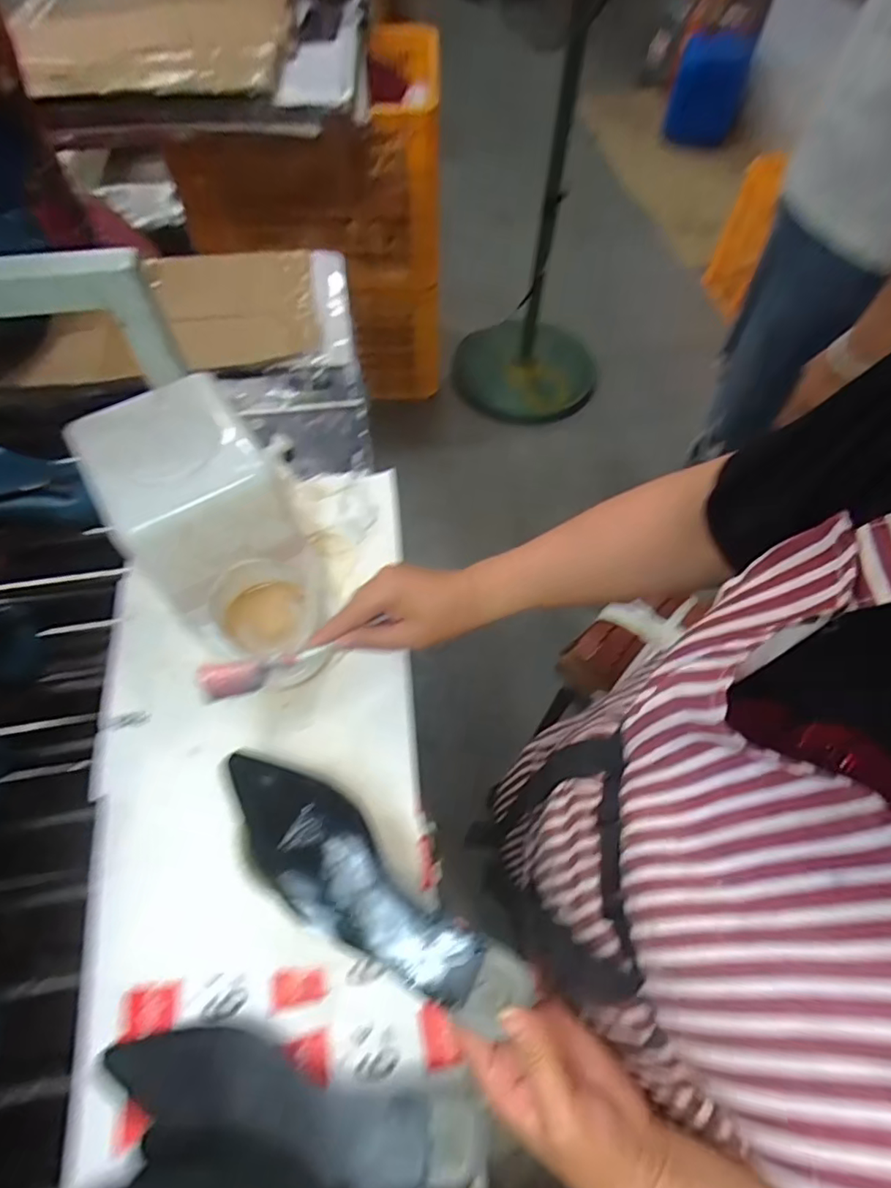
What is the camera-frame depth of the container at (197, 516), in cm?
50.2
